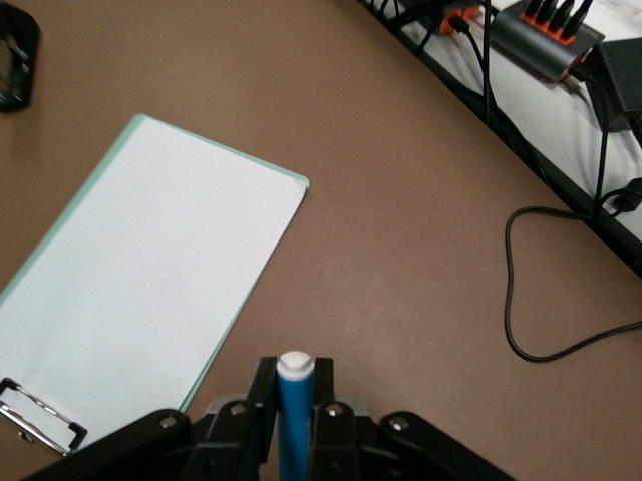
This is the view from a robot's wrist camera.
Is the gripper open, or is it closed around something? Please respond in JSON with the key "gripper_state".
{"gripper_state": "closed"}
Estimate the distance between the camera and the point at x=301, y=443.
14.6 cm
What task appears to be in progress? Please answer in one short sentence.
The robot appears to be preparing to write or draw on the white sheet with a marker.
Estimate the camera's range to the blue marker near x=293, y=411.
14.3 cm
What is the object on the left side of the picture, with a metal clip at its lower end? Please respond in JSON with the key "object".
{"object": "clipboard"}
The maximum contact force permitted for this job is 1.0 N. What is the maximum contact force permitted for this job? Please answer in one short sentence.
The maximum permitted contact force is 1.0 N.
